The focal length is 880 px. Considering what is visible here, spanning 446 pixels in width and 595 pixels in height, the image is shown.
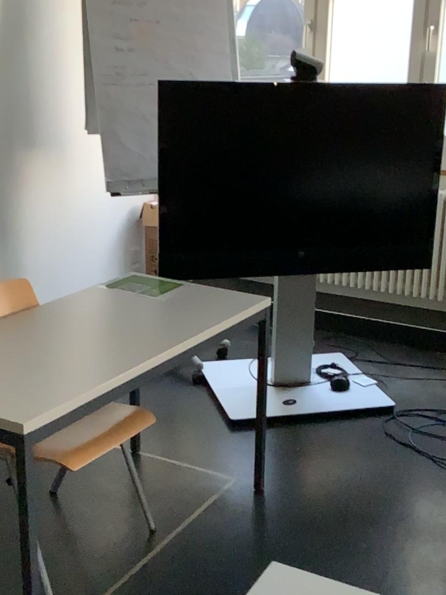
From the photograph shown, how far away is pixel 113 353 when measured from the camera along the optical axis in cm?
247

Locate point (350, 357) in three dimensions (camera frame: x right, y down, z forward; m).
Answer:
(0.66, 0.31, 4.51)

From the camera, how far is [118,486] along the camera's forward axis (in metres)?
3.19

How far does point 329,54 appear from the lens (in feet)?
16.1

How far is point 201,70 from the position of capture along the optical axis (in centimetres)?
415

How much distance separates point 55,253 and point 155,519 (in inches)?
68.8

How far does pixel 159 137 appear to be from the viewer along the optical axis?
12.4 feet

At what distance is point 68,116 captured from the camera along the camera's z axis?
428 cm

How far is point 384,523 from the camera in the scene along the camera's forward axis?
118 inches

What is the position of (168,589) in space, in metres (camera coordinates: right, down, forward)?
(-0.16, 0.86, 2.62)

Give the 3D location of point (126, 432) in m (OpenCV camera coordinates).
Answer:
(-0.26, 0.37, 2.41)

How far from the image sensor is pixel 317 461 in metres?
3.44

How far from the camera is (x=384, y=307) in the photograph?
4813 millimetres
